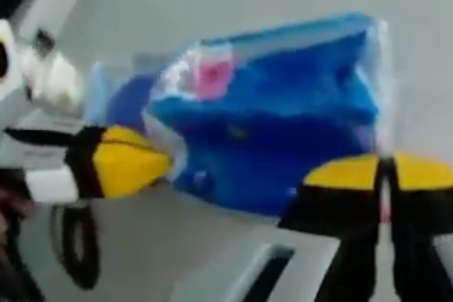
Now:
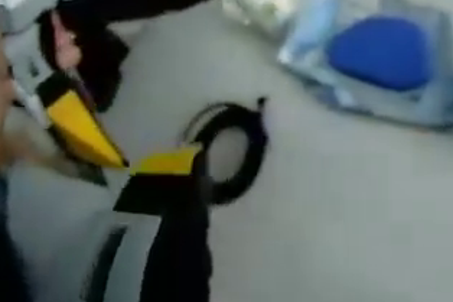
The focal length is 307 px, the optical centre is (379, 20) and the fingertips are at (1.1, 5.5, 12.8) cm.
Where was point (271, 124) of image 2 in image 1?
[93, 211]
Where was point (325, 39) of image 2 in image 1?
[106, 113]
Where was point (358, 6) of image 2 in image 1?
[121, 72]
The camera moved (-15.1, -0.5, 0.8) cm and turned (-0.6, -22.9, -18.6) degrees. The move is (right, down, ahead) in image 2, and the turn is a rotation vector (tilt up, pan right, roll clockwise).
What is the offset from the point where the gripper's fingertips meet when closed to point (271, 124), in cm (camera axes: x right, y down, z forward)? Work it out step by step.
Same point in image 1: (93, 211)
Lens distortion: too large to triangulate
Depth by eye ≈ 27.4 cm
Right of the camera ≈ -10.6 cm
Down from the camera ≈ 10.1 cm
From the fingertips = (right, down, depth) − fingertips = (-10.6, 10.1, 27.4) − (1.1, 5.5, 12.8) = (-11.7, 4.6, 14.6) cm
Between the fingers? no
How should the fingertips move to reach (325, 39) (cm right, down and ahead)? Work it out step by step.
Same point in image 1: (106, 113)
Lens distortion: too large to triangulate
Depth by eye ≈ 32.3 cm
Right of the camera = (x − centre x) × depth ÷ focal length = (325 − 379) × 32.3 ÷ 307 = -5.7 cm
Down from the camera = (y − centre y) × depth ÷ focal length = (39 − 20) × 32.3 ÷ 307 = 2.0 cm
From the fingertips = (right, down, depth) − fingertips = (-5.7, 2.0, 32.3) − (1.1, 5.5, 12.8) = (-6.8, -3.5, 19.5) cm
Between the fingers? no
